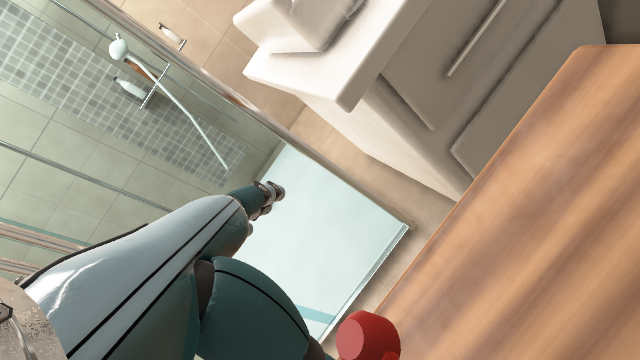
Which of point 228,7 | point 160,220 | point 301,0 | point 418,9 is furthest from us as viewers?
point 228,7

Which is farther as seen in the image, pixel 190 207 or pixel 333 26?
pixel 333 26

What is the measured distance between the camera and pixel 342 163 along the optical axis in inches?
73.28

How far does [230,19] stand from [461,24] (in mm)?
2065

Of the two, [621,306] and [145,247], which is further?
[621,306]

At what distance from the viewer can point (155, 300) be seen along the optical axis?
58 millimetres

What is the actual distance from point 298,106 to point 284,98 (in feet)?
0.515

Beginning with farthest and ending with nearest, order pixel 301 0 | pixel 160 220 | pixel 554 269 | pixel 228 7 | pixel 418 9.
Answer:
pixel 228 7, pixel 301 0, pixel 418 9, pixel 554 269, pixel 160 220

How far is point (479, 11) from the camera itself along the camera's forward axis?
0.667 meters

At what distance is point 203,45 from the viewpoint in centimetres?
220.6

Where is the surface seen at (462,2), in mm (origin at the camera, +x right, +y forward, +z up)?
(320, 639, 399)

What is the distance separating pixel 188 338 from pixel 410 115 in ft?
2.440

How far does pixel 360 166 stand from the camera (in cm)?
171.4

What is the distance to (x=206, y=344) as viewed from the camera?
0.069m

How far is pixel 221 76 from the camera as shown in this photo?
2.337m

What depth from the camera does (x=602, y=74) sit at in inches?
10.59

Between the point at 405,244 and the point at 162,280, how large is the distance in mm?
1275

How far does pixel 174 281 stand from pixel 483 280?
276 millimetres

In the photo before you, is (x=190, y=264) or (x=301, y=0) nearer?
(x=190, y=264)

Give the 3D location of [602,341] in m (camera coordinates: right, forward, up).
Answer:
(0.191, 0.192, -0.109)

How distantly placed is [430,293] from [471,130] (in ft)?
2.164

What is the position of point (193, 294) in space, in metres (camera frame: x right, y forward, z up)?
(-0.030, 0.067, -0.027)

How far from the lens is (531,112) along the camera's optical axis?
301 mm
